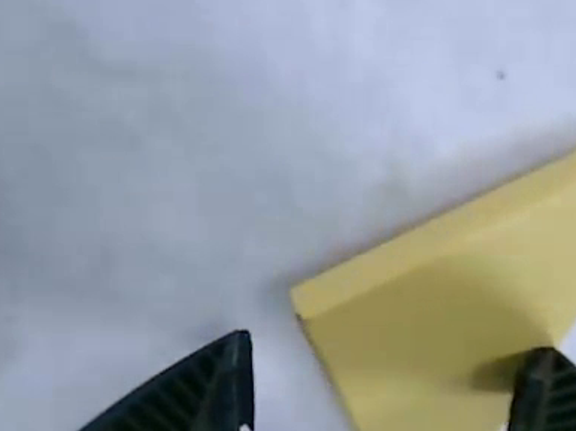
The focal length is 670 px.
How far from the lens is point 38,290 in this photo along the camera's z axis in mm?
125

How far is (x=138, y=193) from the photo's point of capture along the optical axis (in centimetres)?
11.6

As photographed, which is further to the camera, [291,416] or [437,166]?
[291,416]

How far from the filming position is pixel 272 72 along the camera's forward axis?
10.7 cm

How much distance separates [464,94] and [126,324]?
0.073m

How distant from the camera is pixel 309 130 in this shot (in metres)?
0.110

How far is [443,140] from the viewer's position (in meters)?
0.111

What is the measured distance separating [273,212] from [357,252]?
17 mm

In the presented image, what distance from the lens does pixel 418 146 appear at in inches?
4.39

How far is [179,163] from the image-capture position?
11.3 centimetres

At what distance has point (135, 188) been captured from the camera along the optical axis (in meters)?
0.116

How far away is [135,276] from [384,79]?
5.6cm

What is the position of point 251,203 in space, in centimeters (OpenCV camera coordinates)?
(-0.6, -0.2, 11.6)

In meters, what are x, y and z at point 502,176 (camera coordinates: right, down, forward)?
(0.036, -0.006, 0.114)

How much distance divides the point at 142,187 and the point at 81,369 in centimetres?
4.2

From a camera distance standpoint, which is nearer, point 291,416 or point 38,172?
point 38,172

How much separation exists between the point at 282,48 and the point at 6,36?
43 mm

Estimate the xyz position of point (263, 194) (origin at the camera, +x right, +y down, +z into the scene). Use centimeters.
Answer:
(-0.4, -0.4, 11.5)

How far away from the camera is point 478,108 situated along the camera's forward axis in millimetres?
109

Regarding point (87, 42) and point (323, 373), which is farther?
point (323, 373)

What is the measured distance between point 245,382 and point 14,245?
1.91 inches
